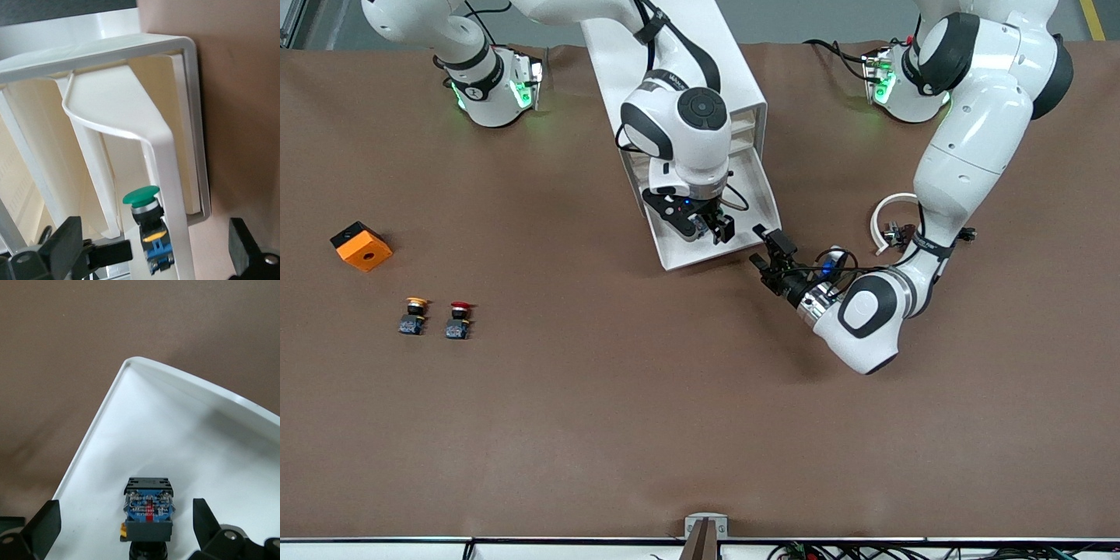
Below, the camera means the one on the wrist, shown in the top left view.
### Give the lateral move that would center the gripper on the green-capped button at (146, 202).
left: 1.3cm

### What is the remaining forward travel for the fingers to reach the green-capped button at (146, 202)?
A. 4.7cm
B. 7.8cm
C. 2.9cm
B

